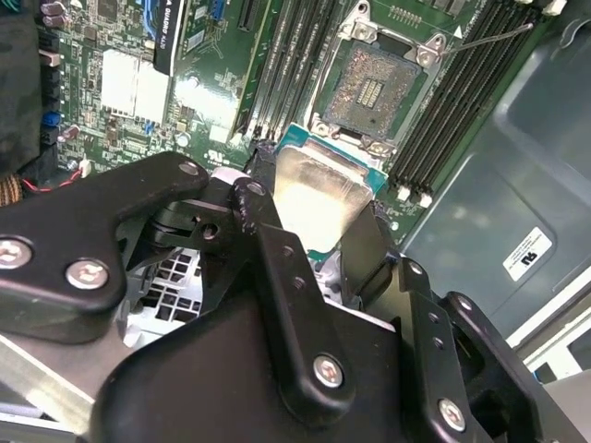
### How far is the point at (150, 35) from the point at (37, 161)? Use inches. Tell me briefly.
The Euclidean distance from the point at (150, 35) to the point at (37, 161) measures 5in.

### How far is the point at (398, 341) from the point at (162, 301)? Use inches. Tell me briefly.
The Euclidean distance from the point at (398, 341) to the point at (162, 301) measures 10in.

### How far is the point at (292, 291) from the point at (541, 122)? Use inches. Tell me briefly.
The Euclidean distance from the point at (292, 291) to the point at (541, 122) measures 9in.

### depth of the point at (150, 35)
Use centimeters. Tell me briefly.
The point at (150, 35) has a depth from the camera of 24cm.

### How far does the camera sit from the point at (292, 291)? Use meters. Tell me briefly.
The camera sees the point at (292, 291) at a depth of 0.08m.

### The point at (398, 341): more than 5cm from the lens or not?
yes

